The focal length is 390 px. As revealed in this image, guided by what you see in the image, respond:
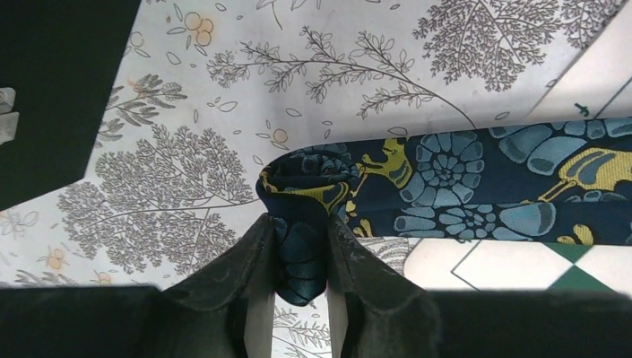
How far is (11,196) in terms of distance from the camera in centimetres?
19.6

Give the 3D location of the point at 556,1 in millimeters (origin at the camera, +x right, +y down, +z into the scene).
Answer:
(91, -67, 145)

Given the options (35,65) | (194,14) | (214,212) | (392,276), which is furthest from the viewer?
(214,212)

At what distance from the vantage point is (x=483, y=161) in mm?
159

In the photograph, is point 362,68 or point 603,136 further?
point 362,68

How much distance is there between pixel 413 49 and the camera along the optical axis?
16.5cm

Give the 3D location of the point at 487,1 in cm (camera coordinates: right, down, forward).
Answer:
(6.8, -7.0, 15.2)

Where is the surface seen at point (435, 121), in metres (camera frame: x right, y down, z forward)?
(0.053, -0.026, 0.172)

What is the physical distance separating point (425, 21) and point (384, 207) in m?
0.08

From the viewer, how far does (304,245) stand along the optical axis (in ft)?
0.43

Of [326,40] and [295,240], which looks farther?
[326,40]

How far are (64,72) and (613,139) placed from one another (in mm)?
235

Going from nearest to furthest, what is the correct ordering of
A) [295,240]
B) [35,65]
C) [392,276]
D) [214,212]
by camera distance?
1. [392,276]
2. [295,240]
3. [35,65]
4. [214,212]

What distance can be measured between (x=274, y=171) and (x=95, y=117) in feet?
0.46

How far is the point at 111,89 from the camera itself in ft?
0.71

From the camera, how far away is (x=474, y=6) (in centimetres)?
15.3

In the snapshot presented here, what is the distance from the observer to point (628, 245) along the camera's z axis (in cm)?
15.4

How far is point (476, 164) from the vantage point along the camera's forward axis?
0.526 ft

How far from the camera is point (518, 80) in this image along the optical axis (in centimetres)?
15.8

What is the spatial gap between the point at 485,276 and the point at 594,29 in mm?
114

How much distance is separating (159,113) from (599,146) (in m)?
0.21

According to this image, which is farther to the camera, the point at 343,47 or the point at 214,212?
the point at 214,212

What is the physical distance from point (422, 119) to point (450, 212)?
43mm
